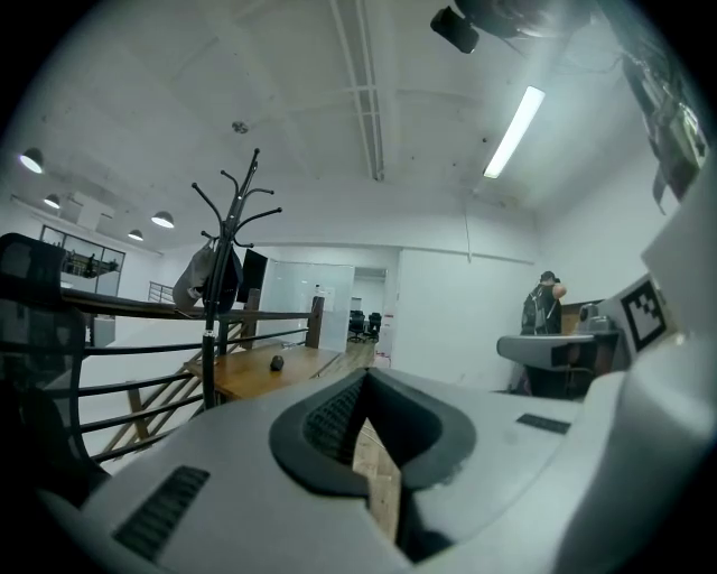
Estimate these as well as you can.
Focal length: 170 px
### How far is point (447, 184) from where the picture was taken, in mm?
About 2440 millimetres.

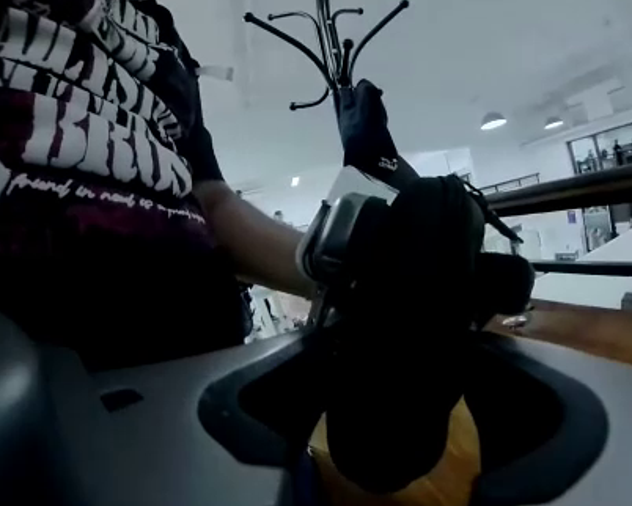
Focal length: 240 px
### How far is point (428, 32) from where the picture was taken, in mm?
About 2242 millimetres.

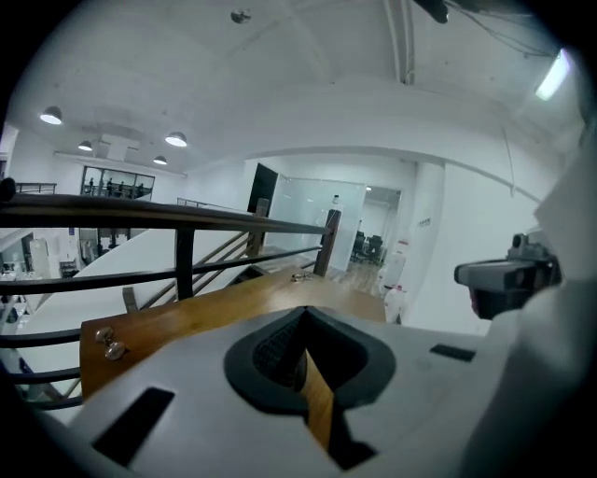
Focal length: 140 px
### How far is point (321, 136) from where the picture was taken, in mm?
About 1756 millimetres.

